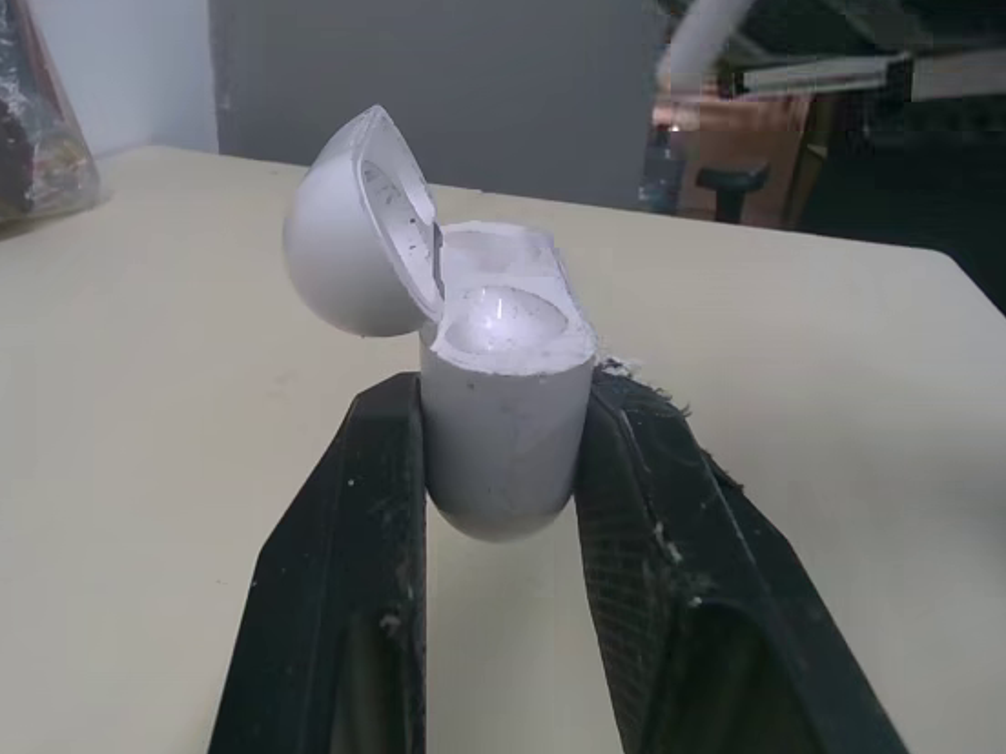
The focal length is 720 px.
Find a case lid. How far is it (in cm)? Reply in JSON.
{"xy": [361, 235], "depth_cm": 7.8}
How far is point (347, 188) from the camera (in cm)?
7.9
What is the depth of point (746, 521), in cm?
6.5
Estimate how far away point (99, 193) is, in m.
0.595
